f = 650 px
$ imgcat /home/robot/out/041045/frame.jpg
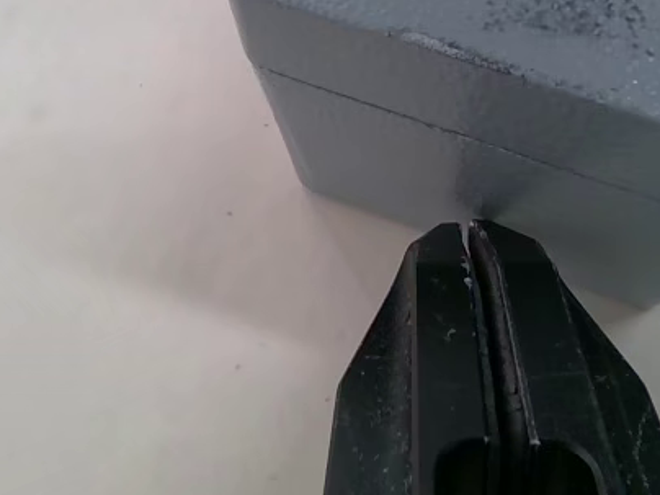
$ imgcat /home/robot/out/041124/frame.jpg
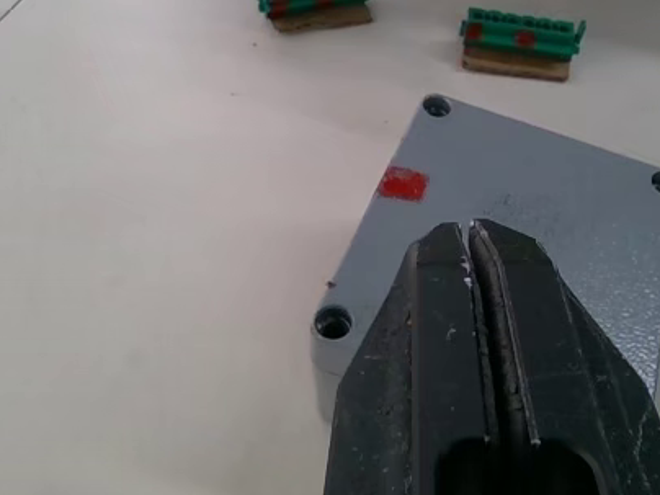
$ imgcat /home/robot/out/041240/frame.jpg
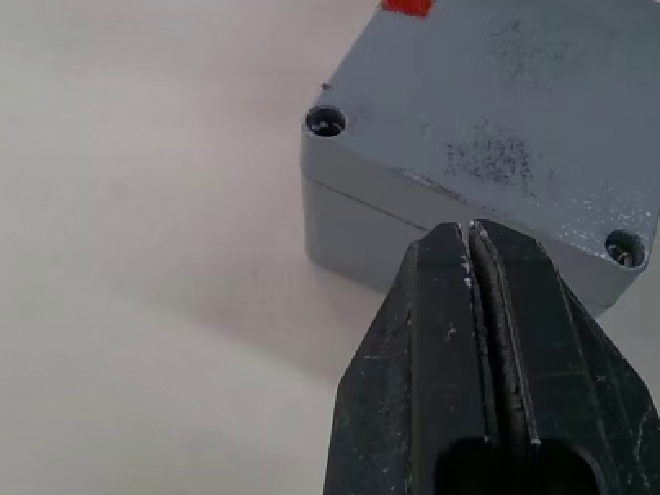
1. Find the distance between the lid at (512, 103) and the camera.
12.5 cm.
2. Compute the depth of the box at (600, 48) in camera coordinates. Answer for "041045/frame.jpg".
6.3 cm.
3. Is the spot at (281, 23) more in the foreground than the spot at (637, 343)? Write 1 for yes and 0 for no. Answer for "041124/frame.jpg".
0
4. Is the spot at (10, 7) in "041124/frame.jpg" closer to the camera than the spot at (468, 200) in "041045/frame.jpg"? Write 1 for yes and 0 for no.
0
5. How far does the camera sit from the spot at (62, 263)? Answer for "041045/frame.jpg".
13.5 cm.
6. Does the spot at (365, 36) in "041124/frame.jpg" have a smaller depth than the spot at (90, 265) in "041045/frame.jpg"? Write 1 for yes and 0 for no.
0
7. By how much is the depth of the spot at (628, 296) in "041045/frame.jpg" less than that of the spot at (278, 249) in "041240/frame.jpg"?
5.7 cm.
